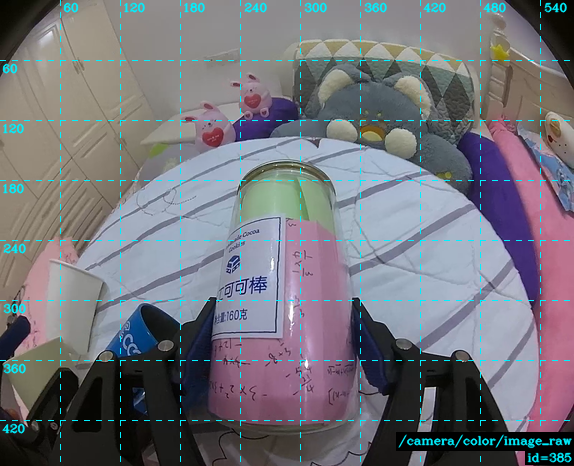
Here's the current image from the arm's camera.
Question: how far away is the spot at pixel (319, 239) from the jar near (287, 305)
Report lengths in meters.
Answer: 0.035 metres

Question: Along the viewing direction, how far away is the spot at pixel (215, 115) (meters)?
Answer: 0.469 metres

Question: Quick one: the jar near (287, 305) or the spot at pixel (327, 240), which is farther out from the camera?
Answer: the spot at pixel (327, 240)

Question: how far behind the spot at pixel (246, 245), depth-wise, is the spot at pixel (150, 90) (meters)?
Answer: 1.050 metres

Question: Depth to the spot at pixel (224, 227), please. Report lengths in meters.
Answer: 0.191 metres

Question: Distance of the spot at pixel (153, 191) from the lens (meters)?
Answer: 0.257 metres

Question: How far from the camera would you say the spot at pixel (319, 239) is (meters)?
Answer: 0.099 metres

